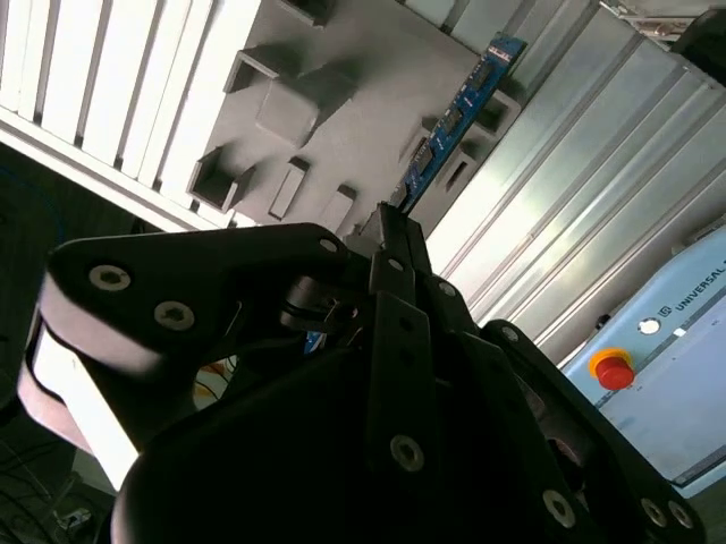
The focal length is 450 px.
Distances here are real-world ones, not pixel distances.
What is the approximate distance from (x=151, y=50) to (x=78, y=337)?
36.8cm

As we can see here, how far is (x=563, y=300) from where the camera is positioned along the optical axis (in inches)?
16.69

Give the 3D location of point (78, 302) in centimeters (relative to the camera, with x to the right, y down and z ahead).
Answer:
(-4.4, 0.5, 7.0)

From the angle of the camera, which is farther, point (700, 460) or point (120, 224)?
point (120, 224)

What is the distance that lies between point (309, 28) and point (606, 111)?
23.3cm

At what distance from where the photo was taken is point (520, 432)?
81 millimetres

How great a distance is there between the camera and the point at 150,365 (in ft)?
0.23

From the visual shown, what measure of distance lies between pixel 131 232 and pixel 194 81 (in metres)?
1.18

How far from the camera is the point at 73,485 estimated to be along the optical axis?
6.783 feet

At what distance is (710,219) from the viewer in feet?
1.20

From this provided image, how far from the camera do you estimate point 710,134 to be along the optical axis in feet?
1.10

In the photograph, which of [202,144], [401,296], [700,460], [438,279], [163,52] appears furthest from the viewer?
[700,460]

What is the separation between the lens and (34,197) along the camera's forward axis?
4.744 ft

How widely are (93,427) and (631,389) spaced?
0.47 meters

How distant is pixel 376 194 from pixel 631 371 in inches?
10.48

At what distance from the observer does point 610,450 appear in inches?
3.74

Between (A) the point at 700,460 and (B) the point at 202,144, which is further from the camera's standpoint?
(A) the point at 700,460

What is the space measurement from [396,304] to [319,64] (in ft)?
0.97

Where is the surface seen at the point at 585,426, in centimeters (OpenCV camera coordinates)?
(5.1, 3.6, 10.1)

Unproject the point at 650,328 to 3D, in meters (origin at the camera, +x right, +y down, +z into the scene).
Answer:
(0.245, 0.051, 0.377)

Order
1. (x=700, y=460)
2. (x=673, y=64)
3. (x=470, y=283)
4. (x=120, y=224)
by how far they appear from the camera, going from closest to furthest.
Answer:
(x=673, y=64) < (x=470, y=283) < (x=700, y=460) < (x=120, y=224)

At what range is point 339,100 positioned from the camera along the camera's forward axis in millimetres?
307

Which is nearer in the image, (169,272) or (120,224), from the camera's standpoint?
(169,272)
